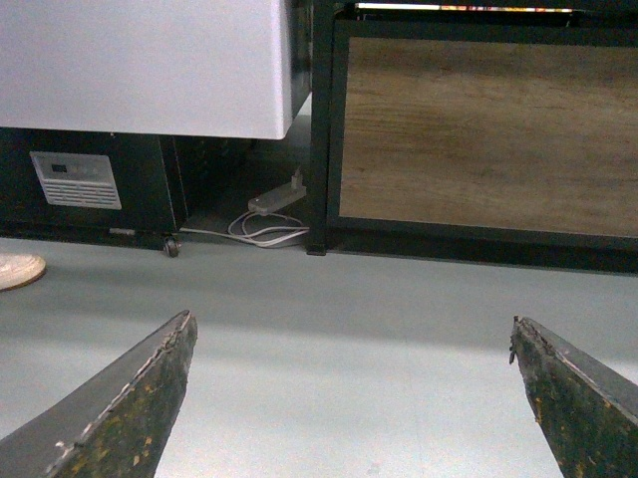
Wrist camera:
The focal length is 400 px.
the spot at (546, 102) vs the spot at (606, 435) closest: The spot at (606, 435)
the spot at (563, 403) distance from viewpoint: 8.1 cm
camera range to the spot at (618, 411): 6.9 cm
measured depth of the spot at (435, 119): 86.5 cm
